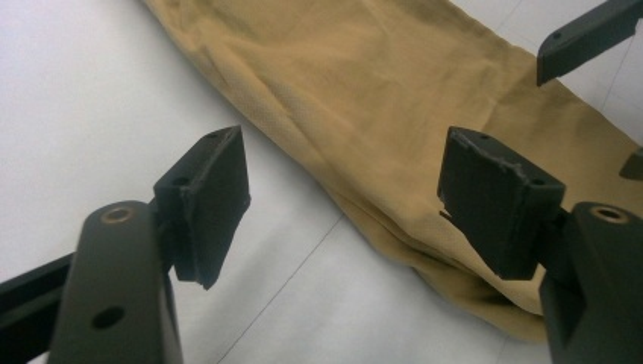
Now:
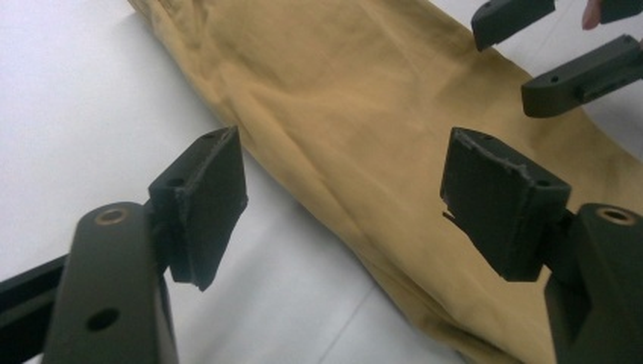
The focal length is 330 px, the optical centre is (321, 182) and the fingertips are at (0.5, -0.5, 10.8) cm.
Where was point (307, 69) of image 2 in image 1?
[278, 23]
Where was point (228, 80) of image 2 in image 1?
[205, 32]
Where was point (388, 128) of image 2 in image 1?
[354, 74]
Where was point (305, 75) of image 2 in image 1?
[277, 28]
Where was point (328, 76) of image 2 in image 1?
[299, 30]
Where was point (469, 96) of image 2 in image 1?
[437, 52]
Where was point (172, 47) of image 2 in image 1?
[153, 5]
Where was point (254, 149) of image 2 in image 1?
[228, 92]
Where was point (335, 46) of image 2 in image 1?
[306, 3]
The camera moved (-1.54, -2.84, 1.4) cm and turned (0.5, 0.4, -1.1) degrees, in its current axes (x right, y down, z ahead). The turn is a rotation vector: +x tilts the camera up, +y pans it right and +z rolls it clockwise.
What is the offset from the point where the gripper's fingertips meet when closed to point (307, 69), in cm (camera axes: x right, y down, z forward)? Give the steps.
Same point in image 1: (278, 23)
Lens distortion: small
With the camera's turn undone = (278, 23) rotated by (-0.5, -0.4, 1.1) degrees = (279, 26)
Parallax in y = 26 - 69 = -43 px
Pixels from centre = 26 - 182 = -156 px
Depth = (focal length * move down - pixels from centre * move ahead) / parallax = (330 * (-2.84) - (-156) * 1.4) / (-43) = (-937.2 - (-218.4)) / (-43) = -718.8 / (-43) = 16.7 cm
Right of the camera = (x - centre x) * depth / focal length = (307 - 321) * 16.7 / 330 = -0.7 cm
Down from the camera = (y - centre y) * depth / focal length = (69 - 182) * 16.7 / 330 = -5.7 cm
Offset = (right, down, depth) - fingertips = (-0.7, -5.7, 16.7) - (0.5, -0.5, 10.8) = (-1.2, -5.2, 5.9) cm
Would the fingertips close on that exact spot? no
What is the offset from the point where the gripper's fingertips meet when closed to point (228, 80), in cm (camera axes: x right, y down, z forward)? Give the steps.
Same point in image 1: (205, 32)
Lens distortion: small
With the camera's turn undone = (205, 32) rotated by (-0.5, -0.4, 1.1) degrees = (206, 33)
Parallax in y = 33 - 80 = -47 px
Pixels from centre = 33 - 182 = -149 px
Depth = (focal length * move down - pixels from centre * move ahead) / parallax = (330 * (-2.84) - (-149) * 1.4) / (-47) = (-937.2 - (-208.6)) / (-47) = -728.6 / (-47) = 15.5 cm
Right of the camera = (x - centre x) * depth / focal length = (228 - 321) * 15.5 / 330 = -4.4 cm
Down from the camera = (y - centre y) * depth / focal length = (80 - 182) * 15.5 / 330 = -4.8 cm
Offset = (right, down, depth) - fingertips = (-4.4, -4.8, 15.5) - (0.5, -0.5, 10.8) = (-4.9, -4.3, 4.7) cm
Would the fingertips close on that exact spot? no
